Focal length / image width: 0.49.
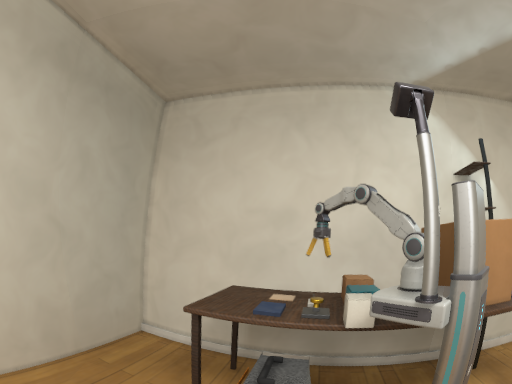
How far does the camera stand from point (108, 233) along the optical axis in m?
1.950

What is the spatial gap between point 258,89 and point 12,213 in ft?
8.031

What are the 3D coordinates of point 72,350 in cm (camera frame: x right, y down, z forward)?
(-147.8, 127.6, 134.5)

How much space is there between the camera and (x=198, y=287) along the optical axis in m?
2.223

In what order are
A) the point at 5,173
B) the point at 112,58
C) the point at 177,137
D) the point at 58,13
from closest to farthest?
the point at 5,173 < the point at 58,13 < the point at 112,58 < the point at 177,137

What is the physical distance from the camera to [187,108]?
2.663 metres

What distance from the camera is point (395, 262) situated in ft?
6.041

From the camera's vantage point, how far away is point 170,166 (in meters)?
2.559

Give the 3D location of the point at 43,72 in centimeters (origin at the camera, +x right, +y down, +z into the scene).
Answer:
(-150.8, -84.8, 117.8)

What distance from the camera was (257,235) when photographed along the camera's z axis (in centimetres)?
218.6

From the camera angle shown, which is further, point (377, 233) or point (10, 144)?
point (377, 233)

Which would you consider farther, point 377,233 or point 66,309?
point 377,233

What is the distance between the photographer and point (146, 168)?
2497mm

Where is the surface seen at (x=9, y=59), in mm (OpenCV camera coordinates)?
(-1585, -852, 879)

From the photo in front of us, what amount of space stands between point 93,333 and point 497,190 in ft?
13.098

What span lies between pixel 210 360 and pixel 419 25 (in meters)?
3.201

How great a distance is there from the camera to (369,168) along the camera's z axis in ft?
6.735

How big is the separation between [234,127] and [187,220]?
1.036 meters

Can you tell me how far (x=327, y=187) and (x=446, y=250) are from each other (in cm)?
117.1

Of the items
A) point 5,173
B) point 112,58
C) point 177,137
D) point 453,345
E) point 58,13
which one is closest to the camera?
point 453,345

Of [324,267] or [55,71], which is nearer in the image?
[55,71]

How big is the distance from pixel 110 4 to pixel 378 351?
3536 millimetres

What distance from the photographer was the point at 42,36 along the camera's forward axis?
42.42 inches
